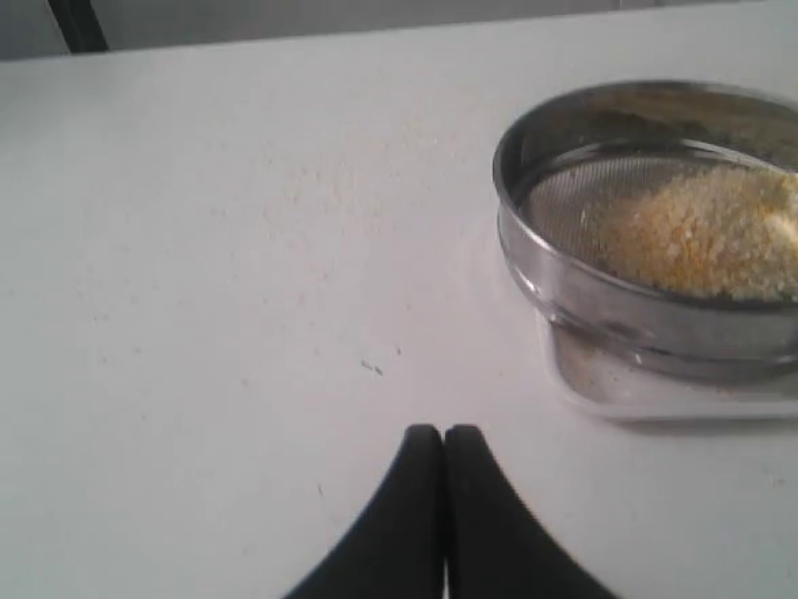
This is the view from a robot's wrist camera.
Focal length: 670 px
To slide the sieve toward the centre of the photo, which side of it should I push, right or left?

right

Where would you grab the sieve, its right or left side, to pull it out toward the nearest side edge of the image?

right

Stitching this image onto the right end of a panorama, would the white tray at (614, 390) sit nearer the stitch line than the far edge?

no

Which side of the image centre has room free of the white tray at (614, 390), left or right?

left

